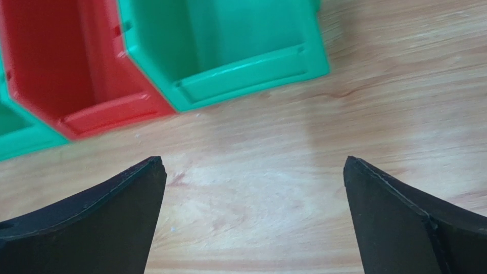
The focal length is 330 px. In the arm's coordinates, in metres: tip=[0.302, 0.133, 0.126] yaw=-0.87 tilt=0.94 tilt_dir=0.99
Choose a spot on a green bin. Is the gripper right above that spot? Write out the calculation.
Green bin: at (219, 3)
Where the gripper would land: (308, 151)
Gap right in the picture ≈ -0.074 m
Gap up in the picture ≈ 0.124 m
Picture right, in the arm's axes = (cos(yaw), sin(yaw)) = (cos(-0.87), sin(-0.87)) = (0.645, -0.764)
Picture up, in the arm's axes = (-sin(yaw), cos(yaw)) = (0.764, 0.645)
Move = gap right * picture right + gap up * picture up = -0.074 * (0.645, -0.764) + 0.124 * (0.764, 0.645) = (0.047, 0.137) m
New position = tip + move = (0.302, 0.133) + (0.047, 0.137) = (0.349, 0.270) m
Length of the move = sqrt(0.047^2 + 0.137^2) = 0.145 m
Lined up (within 0.02 m)? 0.145 >= 0.02, so no
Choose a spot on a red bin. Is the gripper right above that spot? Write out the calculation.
Red bin: at (76, 81)
Where the gripper would land: (308, 151)
Gap right in the picture ≈ -0.215 m
Gap up in the picture ≈ 0.064 m
Picture right, in the arm's axes = (cos(yaw), sin(yaw)) = (cos(-0.87), sin(-0.87)) = (0.645, -0.764)
Picture up, in the arm's axes = (-sin(yaw), cos(yaw)) = (0.764, 0.645)
Move = gap right * picture right + gap up * picture up = -0.215 * (0.645, -0.764) + 0.064 * (0.764, 0.645) = (-0.090, 0.206) m
New position = tip + move = (0.302, 0.133) + (-0.090, 0.206) = (0.212, 0.339) m
Length of the move = sqrt((-0.090)^2 + 0.206^2) = 0.225 m
Lined up (within 0.02 m)? 0.225 >= 0.02, so no
